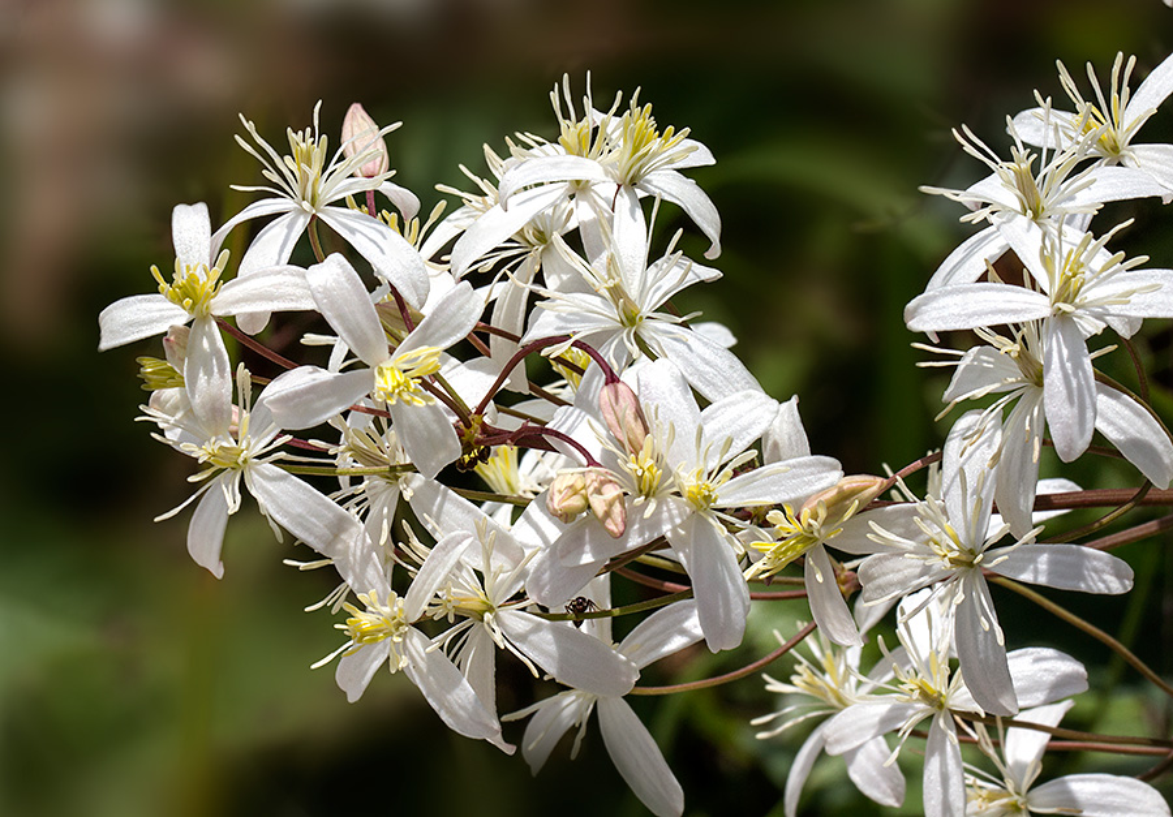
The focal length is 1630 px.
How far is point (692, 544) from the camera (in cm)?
27.4
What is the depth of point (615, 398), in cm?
27.3
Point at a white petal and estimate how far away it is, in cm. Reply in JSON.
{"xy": [1068, 388], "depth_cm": 26.0}
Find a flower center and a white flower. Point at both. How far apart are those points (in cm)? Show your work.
Flower center: at (192, 286), depth ~ 28.3 cm
White flower: at (967, 555), depth ~ 28.1 cm
Gap in the image plane ~ 14.1 cm
Depth gap = 28.3 - 28.1 = 0.2 cm
Distance = sqrt(gap in the image plane**2 + depth gap**2) = sqrt(14.1**2 + 0.2**2) = 14.1 cm
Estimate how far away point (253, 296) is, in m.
0.28
